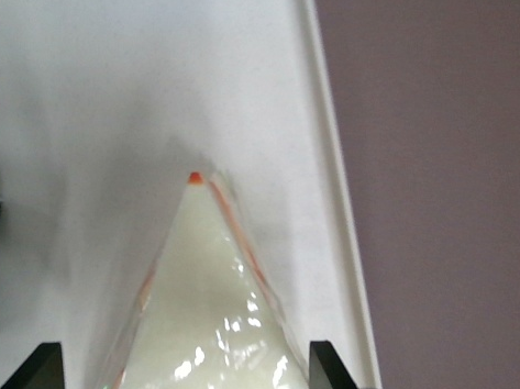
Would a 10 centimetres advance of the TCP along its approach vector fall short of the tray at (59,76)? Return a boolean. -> false
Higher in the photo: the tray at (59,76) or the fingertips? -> The tray at (59,76) is higher in the photo.
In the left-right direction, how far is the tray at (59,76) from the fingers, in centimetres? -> Probably 6.4 centimetres to the left.
